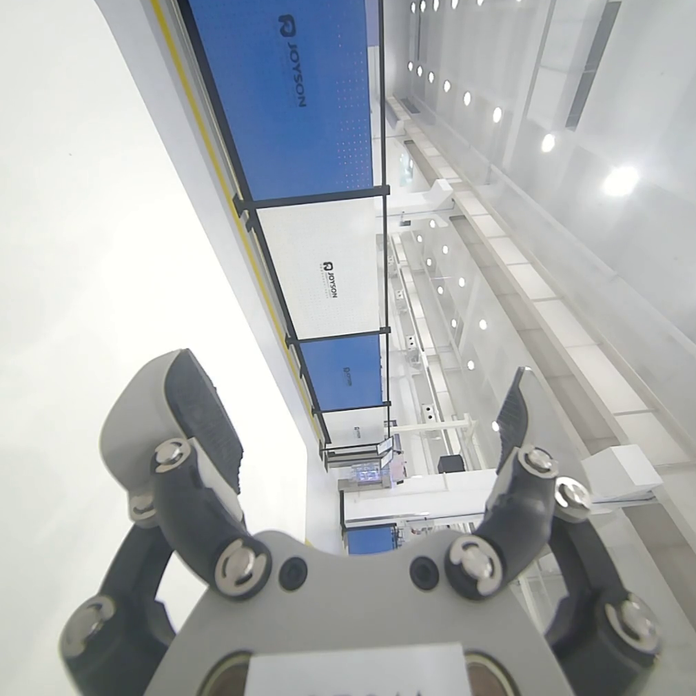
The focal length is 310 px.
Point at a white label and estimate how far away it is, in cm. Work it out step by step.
Location: (408, 669)
Edges: (249, 669), (465, 669)
Size in the image = 465 − 249 = 216 px
Real size ≈ 3.2 cm
Distance = focal length × real size / size in the image = 310 × 3.2 / 216 = 4.6 cm
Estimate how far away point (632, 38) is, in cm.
270.4
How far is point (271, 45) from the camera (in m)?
1.638
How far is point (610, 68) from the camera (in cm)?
296.5
